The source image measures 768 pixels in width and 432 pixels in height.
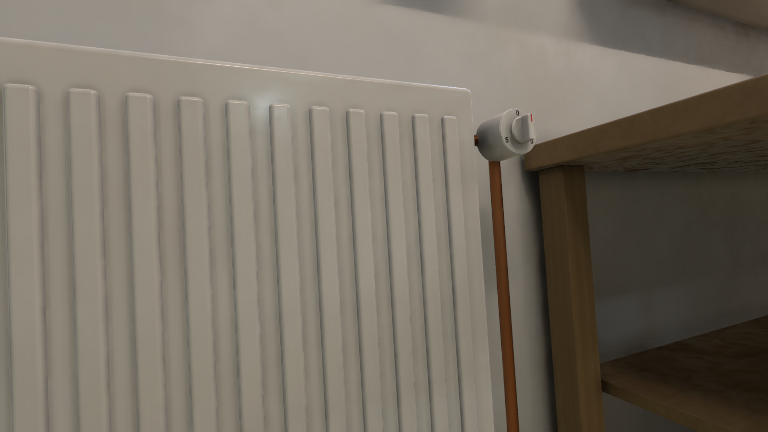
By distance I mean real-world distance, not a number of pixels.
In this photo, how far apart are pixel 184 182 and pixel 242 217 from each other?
0.190ft

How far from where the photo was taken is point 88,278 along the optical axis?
0.963 feet

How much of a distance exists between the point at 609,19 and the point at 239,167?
2.605 ft

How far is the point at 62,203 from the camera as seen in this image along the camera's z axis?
0.294 metres

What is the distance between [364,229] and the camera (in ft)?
1.267

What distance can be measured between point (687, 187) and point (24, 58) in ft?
3.591

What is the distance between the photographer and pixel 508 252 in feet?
1.973

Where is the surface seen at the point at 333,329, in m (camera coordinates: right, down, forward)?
(-0.052, 0.116, 0.368)

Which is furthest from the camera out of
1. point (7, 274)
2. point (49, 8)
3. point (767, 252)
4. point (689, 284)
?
point (767, 252)

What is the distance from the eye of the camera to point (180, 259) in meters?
0.323

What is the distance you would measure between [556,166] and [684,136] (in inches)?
7.05

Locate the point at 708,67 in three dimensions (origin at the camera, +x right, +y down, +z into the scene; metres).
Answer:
(0.775, -0.354, 0.858)

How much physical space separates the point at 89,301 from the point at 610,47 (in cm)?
91.9

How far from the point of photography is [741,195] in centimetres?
88.4

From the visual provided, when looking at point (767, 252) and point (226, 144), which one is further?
point (767, 252)

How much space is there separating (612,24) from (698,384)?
0.671 metres

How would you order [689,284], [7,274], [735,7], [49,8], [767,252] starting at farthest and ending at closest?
[767,252] → [735,7] → [689,284] → [49,8] → [7,274]

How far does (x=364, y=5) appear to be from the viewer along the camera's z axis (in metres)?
0.525

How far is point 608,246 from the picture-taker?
69.4 centimetres

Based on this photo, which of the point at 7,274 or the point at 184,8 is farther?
the point at 184,8

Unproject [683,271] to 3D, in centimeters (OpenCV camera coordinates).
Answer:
(64.9, 12.0, 77.9)

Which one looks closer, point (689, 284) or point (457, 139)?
point (457, 139)

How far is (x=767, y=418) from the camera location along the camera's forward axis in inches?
17.15
